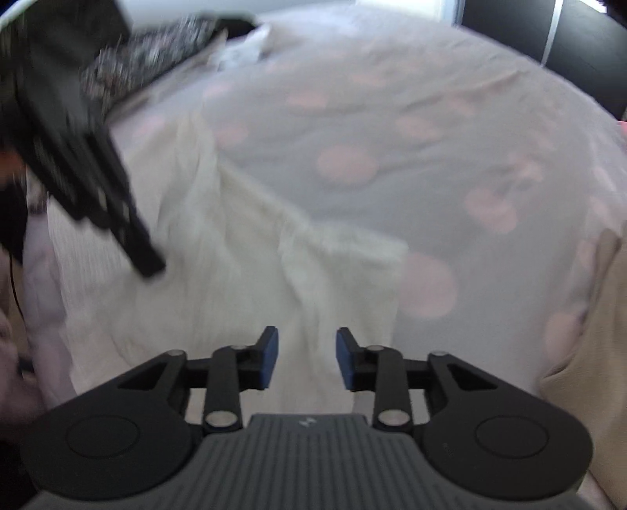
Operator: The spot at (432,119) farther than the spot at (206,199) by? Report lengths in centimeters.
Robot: 12.9
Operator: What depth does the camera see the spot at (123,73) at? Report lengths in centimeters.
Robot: 44.1
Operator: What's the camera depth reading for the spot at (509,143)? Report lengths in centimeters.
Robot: 37.8
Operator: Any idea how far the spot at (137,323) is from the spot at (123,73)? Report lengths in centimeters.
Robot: 56.8
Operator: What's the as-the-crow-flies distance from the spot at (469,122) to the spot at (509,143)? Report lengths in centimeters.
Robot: 7.8
